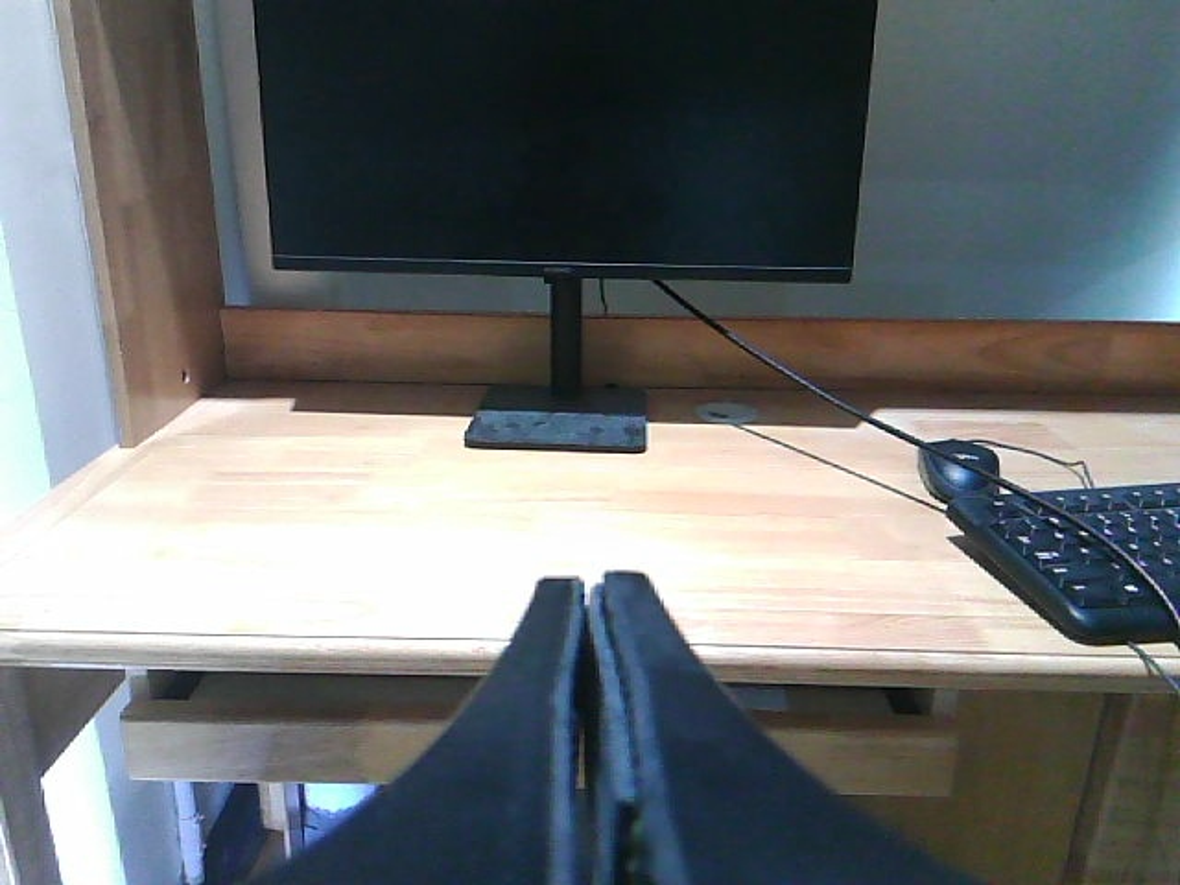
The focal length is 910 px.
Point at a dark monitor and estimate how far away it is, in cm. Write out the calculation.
Pixel: (563, 129)
Edge pixels: (270, 202), (858, 202)
Size in the image = 858 - 270 = 588 px
Physical size ≈ 52.9 cm
Depth = focal length * physical size / size in the image = 910 * 52.9 / 588 = 81.9 cm
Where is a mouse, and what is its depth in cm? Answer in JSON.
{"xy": [959, 467], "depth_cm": 75.9}
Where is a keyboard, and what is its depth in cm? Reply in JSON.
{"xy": [1088, 555], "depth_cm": 61.1}
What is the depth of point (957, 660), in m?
0.562
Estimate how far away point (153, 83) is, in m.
0.842
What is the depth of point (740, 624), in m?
0.577
